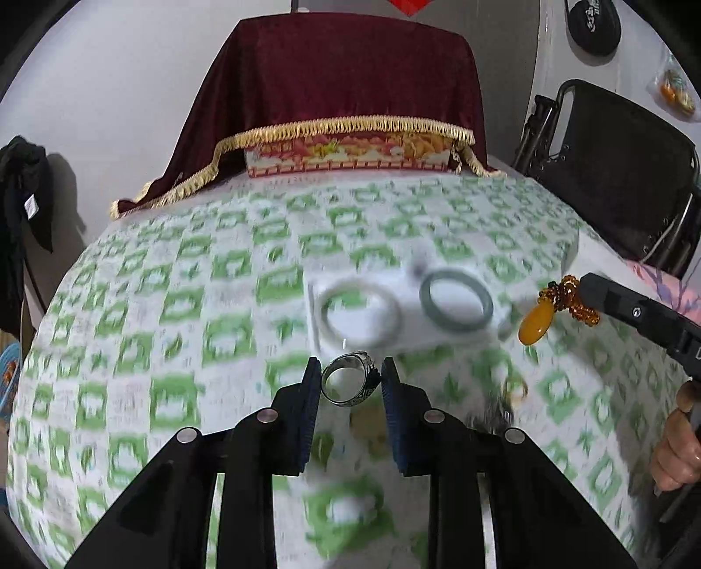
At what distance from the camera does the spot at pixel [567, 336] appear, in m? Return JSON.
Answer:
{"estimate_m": 0.209}
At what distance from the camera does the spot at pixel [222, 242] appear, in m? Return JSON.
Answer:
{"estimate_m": 0.279}
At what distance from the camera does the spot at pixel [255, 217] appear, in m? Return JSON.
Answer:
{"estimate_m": 0.317}
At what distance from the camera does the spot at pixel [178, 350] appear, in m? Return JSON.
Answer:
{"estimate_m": 0.178}
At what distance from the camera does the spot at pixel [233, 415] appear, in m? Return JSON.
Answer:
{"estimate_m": 0.150}
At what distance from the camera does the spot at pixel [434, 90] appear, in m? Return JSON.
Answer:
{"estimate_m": 0.364}
